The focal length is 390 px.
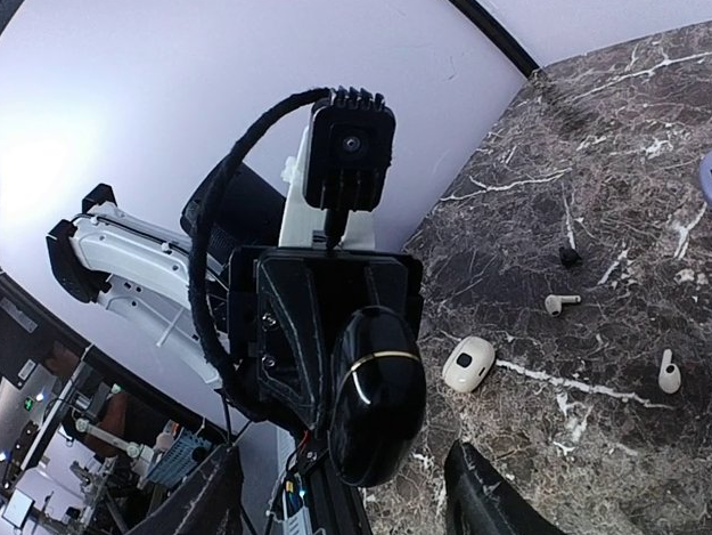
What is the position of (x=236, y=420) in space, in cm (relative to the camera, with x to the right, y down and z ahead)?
(-24.5, 31.6, 73.9)

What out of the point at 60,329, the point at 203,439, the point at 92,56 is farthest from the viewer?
the point at 203,439

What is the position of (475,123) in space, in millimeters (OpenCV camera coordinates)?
(240, -285, 721)

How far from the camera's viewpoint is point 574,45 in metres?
0.558

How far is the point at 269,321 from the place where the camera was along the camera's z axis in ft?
0.547

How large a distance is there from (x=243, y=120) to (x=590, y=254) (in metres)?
0.570

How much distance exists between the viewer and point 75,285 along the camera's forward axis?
36.4 centimetres

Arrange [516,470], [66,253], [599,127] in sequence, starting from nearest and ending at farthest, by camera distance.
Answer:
[516,470] → [66,253] → [599,127]

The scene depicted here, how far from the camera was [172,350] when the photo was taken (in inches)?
17.19

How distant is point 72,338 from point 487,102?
3.135 feet

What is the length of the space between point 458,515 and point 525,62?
84.2 cm

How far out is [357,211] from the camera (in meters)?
0.197

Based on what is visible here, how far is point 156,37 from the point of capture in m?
0.552

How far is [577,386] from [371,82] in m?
0.607

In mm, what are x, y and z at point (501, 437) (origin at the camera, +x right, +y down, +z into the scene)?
(116, 133, 274)

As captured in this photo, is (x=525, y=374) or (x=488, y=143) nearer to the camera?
(x=525, y=374)

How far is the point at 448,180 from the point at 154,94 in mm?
570

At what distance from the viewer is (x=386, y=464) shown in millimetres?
94

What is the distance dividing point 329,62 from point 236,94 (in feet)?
0.581

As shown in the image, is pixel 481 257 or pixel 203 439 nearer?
pixel 481 257

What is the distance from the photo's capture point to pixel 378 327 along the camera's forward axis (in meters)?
0.104

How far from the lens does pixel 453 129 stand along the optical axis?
2.340 feet

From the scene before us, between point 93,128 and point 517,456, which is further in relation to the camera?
point 93,128
